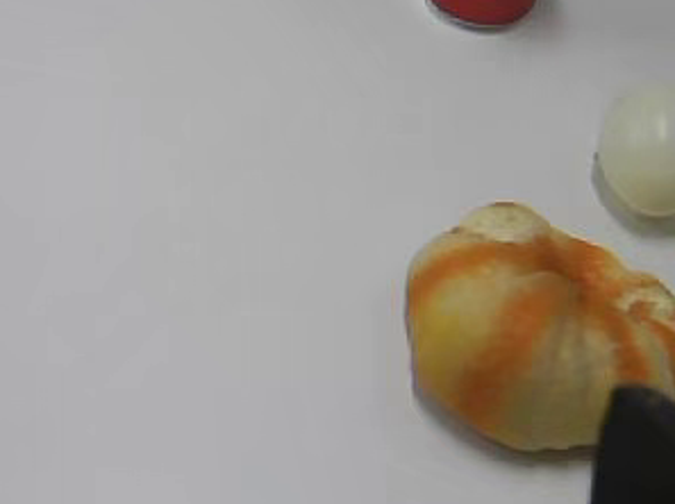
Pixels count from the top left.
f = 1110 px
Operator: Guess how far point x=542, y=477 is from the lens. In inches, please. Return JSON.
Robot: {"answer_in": 15.7}
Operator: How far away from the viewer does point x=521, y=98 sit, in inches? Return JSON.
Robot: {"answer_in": 20.6}
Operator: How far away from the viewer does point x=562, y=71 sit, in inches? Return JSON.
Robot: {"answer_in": 21.1}
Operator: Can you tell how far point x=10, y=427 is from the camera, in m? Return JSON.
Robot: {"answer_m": 0.390}
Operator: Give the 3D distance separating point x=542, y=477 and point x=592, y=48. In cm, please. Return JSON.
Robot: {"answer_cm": 23.9}
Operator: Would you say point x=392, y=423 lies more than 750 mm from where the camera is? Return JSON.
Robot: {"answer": false}
